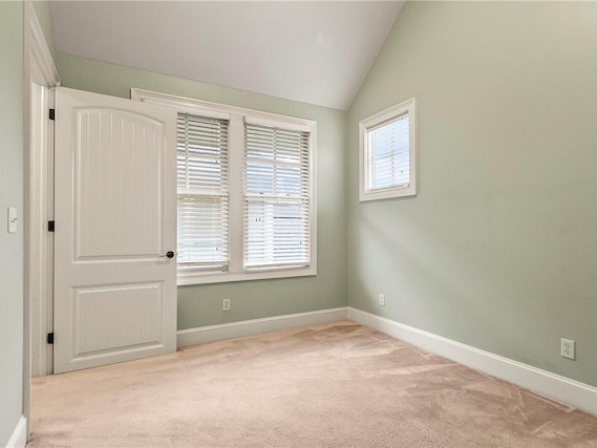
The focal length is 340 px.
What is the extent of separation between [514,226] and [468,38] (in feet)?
5.14

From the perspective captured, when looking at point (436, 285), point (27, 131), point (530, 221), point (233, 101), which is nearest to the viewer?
point (27, 131)

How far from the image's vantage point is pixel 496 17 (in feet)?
8.28

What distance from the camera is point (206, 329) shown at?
3.38 meters

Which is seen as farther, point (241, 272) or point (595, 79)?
point (241, 272)

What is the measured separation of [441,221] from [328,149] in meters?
1.67

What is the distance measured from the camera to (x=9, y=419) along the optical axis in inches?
65.1

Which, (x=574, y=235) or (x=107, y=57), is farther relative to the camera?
(x=107, y=57)

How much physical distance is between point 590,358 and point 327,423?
5.34ft

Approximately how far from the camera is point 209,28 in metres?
3.06

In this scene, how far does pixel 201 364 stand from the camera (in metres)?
2.84

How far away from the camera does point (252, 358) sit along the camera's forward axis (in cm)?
296

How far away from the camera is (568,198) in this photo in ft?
6.94

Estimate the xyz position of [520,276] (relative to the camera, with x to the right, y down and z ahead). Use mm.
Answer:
(1573, 371, 2370)

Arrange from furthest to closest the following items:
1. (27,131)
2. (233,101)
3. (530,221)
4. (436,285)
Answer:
(233,101) → (436,285) → (530,221) → (27,131)

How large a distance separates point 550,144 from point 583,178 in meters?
0.31

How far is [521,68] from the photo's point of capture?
2366 mm

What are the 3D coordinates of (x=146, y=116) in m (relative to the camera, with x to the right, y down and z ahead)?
(-1.29, -0.91, 2.97)

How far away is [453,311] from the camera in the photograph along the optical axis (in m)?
2.84

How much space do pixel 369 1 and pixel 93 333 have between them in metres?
3.77

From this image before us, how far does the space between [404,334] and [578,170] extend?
2006 mm

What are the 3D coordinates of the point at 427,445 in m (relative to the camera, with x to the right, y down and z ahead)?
(0.66, 1.14, 1.74)

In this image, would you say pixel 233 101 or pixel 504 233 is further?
pixel 233 101
